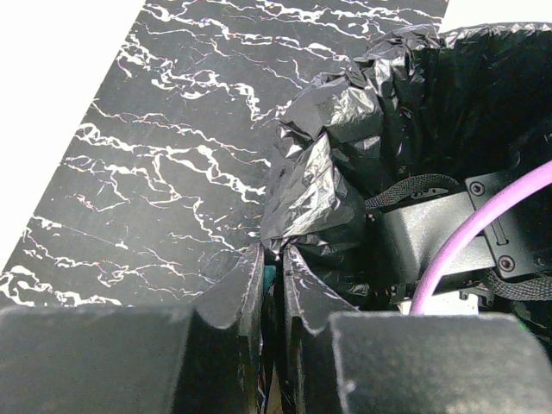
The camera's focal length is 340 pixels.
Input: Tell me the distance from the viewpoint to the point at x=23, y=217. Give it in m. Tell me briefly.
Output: 0.43m.
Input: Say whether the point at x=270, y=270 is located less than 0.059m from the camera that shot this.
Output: No.
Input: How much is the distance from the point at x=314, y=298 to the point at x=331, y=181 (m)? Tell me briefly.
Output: I get 0.07m.
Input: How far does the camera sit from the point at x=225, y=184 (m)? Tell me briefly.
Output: Estimated at 0.44m.
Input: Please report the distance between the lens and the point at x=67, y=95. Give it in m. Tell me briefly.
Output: The depth is 0.48m.
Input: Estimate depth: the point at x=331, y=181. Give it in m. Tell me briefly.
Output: The camera is 0.14m from the point at x=331, y=181.
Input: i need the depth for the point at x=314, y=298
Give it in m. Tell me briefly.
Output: Around 0.09m.
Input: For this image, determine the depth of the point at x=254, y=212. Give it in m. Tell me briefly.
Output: It's 0.43m away.
